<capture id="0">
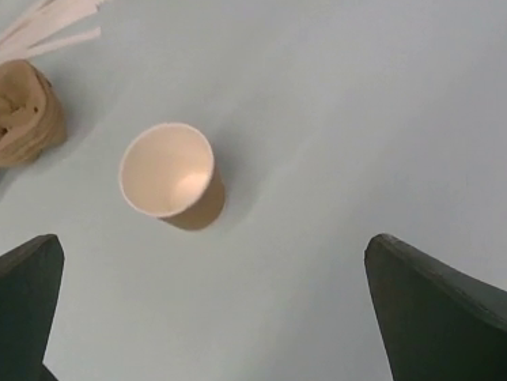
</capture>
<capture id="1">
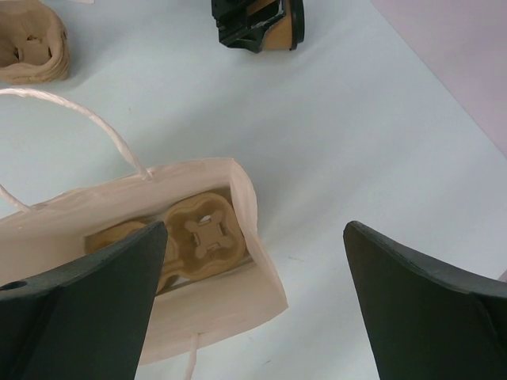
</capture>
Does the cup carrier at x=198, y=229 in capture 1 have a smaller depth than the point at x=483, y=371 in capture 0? no
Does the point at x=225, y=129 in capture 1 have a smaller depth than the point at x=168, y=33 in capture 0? yes
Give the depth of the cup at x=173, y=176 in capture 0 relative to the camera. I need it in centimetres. 50.8
